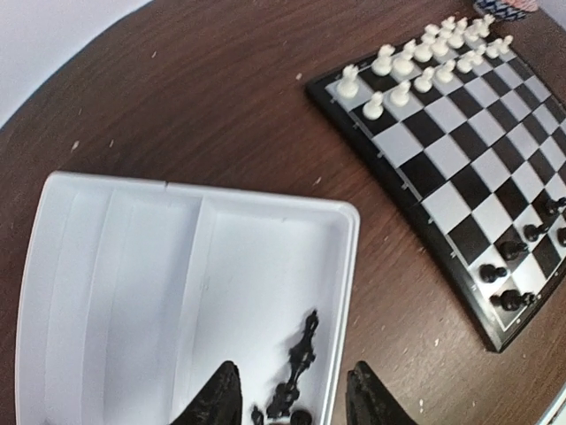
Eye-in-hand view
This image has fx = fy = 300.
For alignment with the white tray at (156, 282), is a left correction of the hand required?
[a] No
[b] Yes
[b]
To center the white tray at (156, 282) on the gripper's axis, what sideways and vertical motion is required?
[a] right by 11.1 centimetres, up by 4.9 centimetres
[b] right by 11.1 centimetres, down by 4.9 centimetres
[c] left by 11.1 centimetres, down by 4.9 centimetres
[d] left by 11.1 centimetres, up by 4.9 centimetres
[c]
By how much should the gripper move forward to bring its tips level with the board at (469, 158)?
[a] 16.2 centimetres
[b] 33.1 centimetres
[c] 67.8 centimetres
[a]
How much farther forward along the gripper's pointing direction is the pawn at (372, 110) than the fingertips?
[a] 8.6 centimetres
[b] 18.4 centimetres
[b]
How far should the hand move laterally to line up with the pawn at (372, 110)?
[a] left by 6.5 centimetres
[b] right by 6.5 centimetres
[b]
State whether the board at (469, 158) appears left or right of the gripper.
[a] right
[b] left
[a]
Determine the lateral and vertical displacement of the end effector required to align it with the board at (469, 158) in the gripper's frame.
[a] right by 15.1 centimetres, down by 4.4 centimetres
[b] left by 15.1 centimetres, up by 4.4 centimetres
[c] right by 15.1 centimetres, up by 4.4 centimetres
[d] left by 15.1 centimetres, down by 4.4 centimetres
[c]
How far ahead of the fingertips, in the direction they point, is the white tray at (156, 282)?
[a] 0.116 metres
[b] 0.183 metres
[a]
